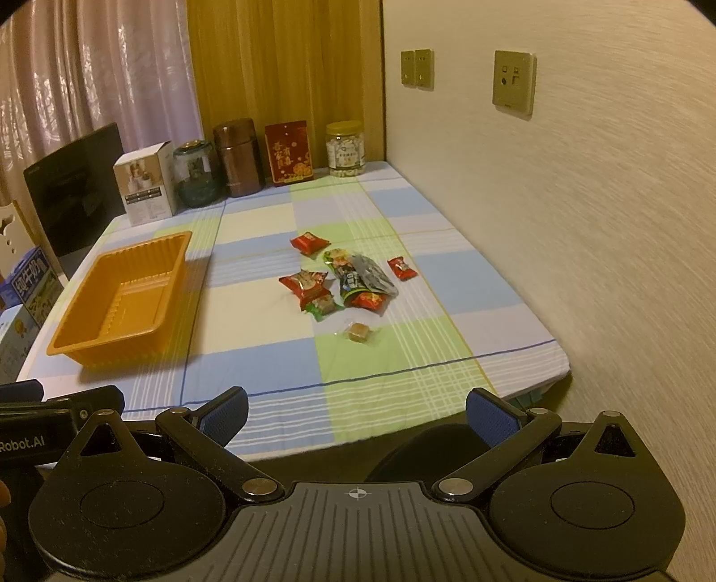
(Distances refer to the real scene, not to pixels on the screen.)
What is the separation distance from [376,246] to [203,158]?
1.706ft

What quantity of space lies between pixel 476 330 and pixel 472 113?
34.9cm

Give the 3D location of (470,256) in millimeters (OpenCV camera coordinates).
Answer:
(192, -90, 534)

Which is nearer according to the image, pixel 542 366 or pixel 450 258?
pixel 542 366

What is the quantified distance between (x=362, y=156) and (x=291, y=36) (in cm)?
39.8

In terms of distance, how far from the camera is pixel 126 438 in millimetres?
63

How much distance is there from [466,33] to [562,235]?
359 millimetres

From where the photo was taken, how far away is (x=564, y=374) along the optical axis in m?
0.345

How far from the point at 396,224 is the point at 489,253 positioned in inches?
7.53

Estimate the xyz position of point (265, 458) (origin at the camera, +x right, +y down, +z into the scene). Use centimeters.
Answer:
(-8.9, 14.5, 29.7)

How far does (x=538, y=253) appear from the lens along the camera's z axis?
397mm

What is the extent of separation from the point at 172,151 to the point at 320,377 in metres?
0.777

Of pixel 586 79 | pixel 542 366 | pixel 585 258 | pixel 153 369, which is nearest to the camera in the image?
pixel 586 79

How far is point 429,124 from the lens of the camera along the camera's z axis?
2.001 ft

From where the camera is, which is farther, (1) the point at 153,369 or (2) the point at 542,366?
(1) the point at 153,369

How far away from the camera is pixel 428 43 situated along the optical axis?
0.496 m

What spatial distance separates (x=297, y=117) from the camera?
0.797 metres

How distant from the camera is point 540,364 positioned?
356 mm

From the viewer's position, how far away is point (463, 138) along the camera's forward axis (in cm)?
50.5

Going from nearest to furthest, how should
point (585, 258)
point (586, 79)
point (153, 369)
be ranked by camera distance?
point (586, 79)
point (585, 258)
point (153, 369)

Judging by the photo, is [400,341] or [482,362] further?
[400,341]

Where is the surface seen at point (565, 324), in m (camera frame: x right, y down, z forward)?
(0.266, 0.018, 0.365)

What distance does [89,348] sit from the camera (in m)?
0.343
